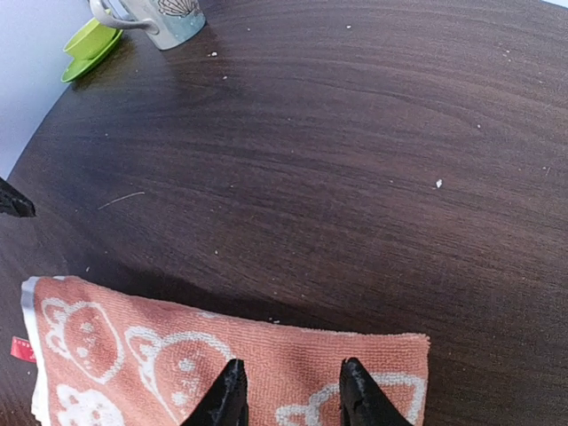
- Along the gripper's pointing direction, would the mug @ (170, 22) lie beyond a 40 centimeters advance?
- Nope.
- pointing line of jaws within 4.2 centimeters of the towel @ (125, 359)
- Nope.
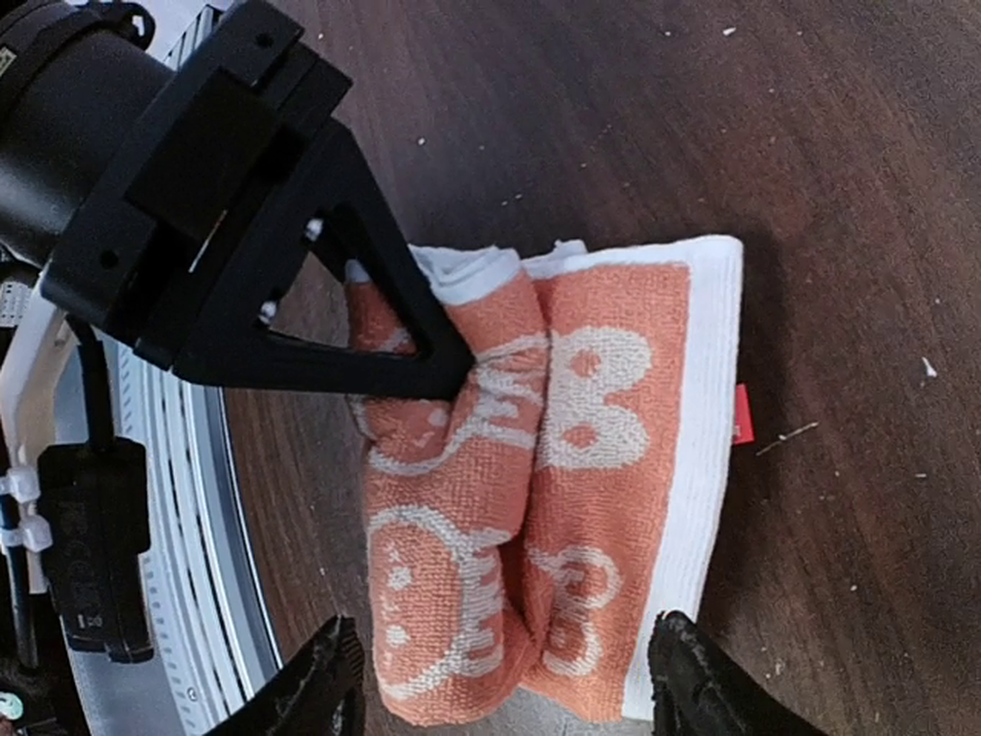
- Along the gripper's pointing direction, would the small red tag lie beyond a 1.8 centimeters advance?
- Yep.
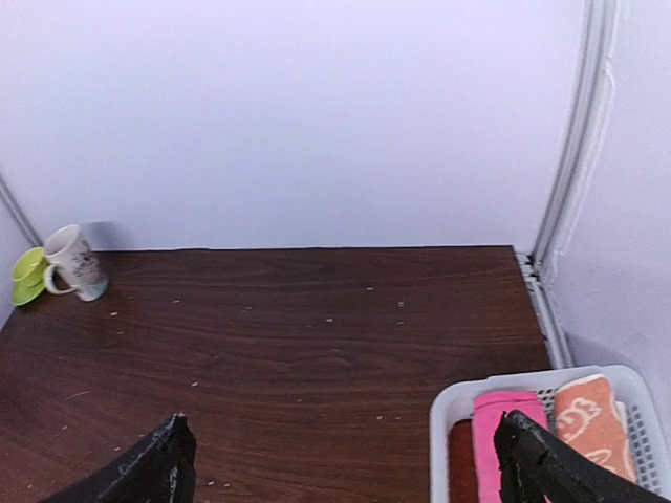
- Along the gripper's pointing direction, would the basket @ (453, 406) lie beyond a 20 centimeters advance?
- Nope.
